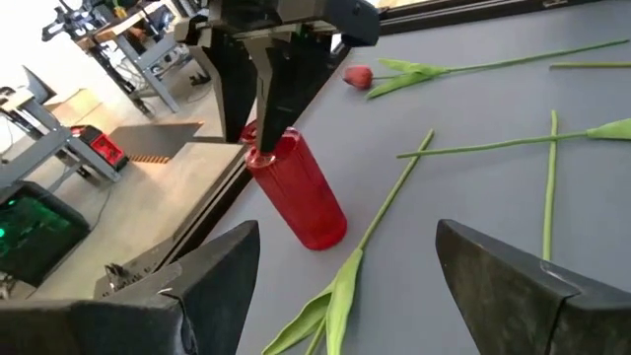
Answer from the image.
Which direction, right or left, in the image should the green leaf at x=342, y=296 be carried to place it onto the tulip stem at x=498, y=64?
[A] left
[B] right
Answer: [B]
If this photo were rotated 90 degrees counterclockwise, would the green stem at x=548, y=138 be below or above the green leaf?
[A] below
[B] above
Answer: [B]
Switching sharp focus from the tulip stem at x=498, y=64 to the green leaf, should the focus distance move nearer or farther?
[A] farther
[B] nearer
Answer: [B]
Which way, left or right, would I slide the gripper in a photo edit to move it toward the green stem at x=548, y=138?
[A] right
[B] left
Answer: [A]
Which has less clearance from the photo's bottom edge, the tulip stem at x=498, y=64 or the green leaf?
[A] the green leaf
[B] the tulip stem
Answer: [A]
